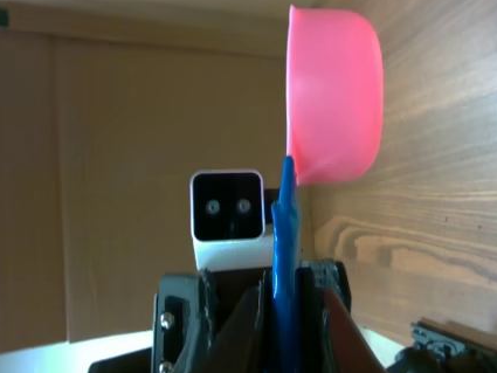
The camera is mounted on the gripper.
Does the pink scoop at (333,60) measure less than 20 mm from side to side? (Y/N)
N.
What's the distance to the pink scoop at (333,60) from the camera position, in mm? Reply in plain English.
That's 126 mm.
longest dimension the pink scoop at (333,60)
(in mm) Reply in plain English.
60 mm.
